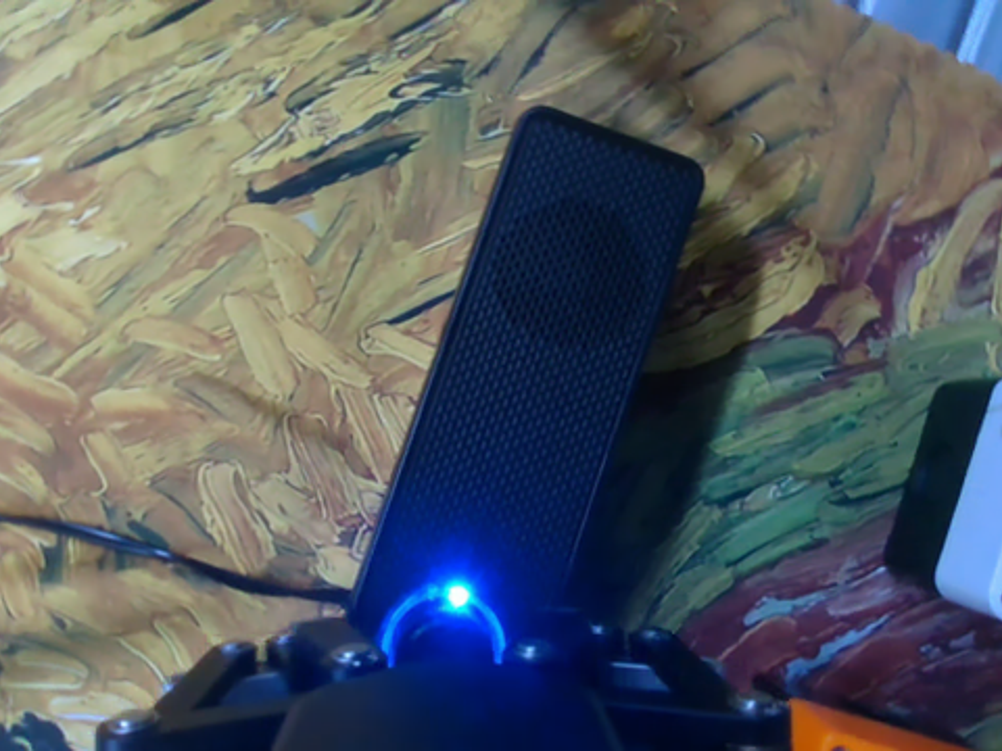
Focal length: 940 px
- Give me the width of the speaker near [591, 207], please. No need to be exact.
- roughly 56mm
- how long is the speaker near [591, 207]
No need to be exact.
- roughly 141mm
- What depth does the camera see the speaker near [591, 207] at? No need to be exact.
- roughly 270mm
